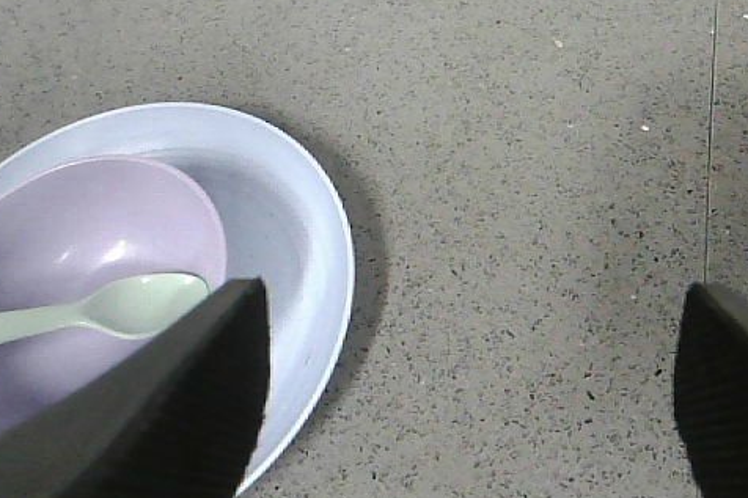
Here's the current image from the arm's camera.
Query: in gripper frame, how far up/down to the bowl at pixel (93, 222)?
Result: Move the gripper 11.0cm down.
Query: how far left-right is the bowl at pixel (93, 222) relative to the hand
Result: Should be 19.7cm to the left.
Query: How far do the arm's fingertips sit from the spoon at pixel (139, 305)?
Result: 30.9cm, roughly.
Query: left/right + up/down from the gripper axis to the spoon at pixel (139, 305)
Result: You'd move 16.2cm to the left and 13.6cm down.
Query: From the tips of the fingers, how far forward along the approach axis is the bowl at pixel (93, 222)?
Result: Approx. 26.5cm.
